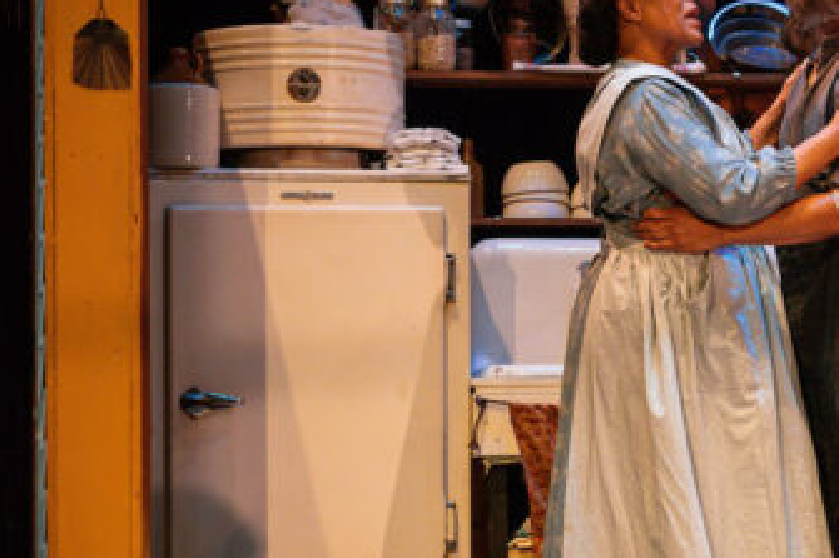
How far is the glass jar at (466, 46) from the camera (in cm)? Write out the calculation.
Edges: (464, 16), (466, 70)
Physical size ≈ 14.7 cm
Size in the image = sqrt((466 - 464)^2 + (70 - 16)^2) = 54 px
Focal length ≈ 4070 px
Distance = focal length * physical size / size in the image = 4070 * 14.7 / 54 = 1107.9 cm
